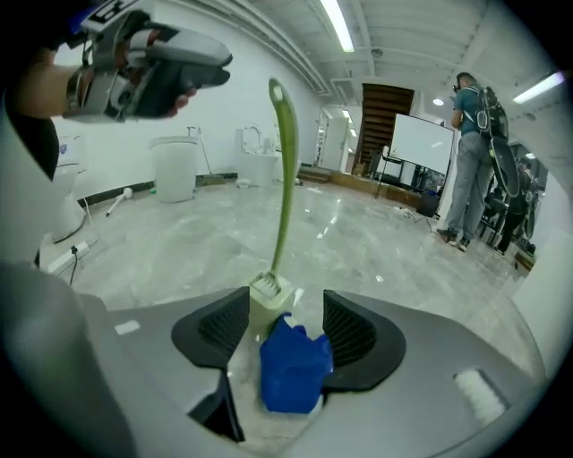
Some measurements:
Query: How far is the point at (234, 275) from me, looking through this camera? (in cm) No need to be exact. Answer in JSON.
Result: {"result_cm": 37}
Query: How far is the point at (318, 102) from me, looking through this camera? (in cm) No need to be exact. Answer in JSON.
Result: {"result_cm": 316}
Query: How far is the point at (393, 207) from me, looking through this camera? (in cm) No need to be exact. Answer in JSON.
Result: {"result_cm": 161}
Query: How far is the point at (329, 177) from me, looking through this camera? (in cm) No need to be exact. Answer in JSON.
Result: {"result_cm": 292}
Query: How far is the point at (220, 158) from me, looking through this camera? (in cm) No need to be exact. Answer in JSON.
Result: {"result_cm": 175}
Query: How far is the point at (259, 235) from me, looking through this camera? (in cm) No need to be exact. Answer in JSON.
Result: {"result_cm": 59}
